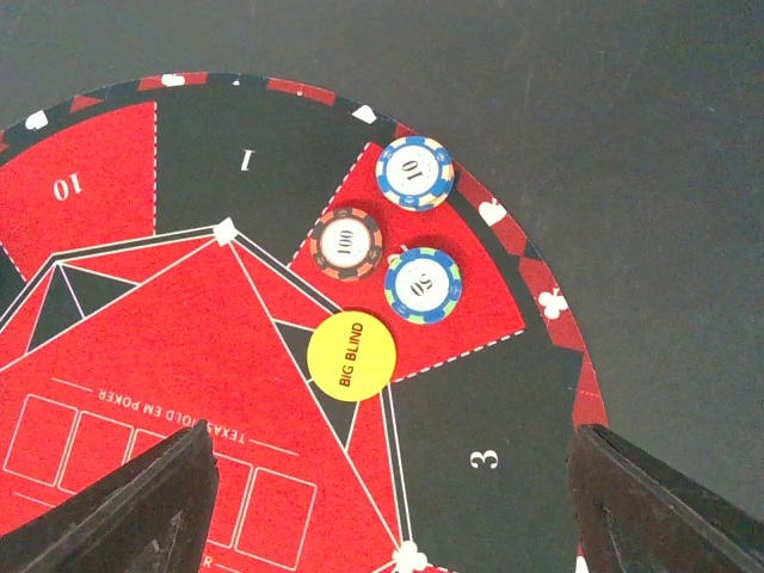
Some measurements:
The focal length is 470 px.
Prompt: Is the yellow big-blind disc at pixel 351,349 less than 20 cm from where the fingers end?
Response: Yes.

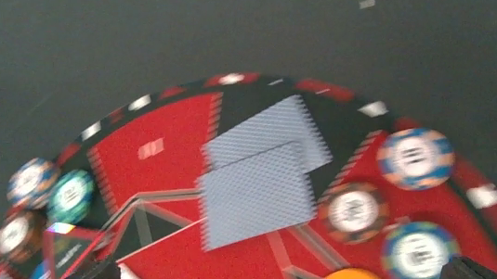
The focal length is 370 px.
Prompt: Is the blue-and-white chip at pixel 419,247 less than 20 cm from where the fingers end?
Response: Yes.

